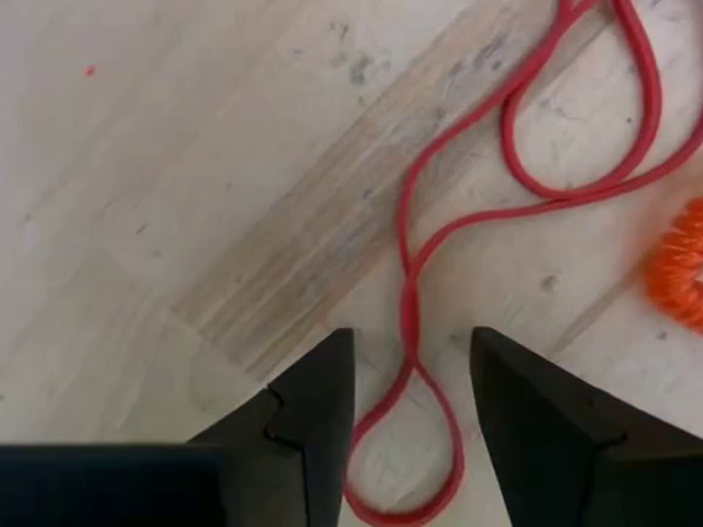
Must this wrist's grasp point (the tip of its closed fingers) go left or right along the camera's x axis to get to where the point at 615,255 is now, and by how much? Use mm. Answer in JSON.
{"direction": "right", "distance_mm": 43}

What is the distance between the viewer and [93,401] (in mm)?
101

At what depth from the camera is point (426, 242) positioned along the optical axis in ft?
0.32

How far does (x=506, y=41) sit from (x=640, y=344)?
0.07 metres

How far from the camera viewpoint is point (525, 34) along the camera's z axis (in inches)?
3.47

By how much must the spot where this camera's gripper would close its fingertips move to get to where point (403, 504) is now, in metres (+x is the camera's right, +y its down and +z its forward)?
(-0.001, 0.039, 0.003)

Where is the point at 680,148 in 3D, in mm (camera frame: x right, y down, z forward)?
(68, -24, 95)

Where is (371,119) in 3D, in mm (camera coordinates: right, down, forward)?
(4, -28, 91)

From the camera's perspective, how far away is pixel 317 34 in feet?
0.28

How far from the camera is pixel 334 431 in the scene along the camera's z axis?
0.07 metres

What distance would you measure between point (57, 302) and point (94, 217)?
19 mm

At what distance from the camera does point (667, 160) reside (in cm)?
9.5

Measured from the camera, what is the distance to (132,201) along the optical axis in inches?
3.62

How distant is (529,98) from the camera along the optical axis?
9.1 centimetres

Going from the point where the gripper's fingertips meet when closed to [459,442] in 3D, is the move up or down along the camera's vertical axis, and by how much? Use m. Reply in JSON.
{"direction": "down", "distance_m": 0.023}

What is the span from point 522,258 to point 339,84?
0.168ft

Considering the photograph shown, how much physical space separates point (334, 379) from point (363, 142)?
4.5cm

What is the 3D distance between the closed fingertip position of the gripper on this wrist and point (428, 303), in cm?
1.4

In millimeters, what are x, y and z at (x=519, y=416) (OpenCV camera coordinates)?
(28, 26, 78)

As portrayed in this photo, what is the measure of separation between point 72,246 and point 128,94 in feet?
0.10

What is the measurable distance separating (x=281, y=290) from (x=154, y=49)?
0.05 meters

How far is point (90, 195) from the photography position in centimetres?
9.1
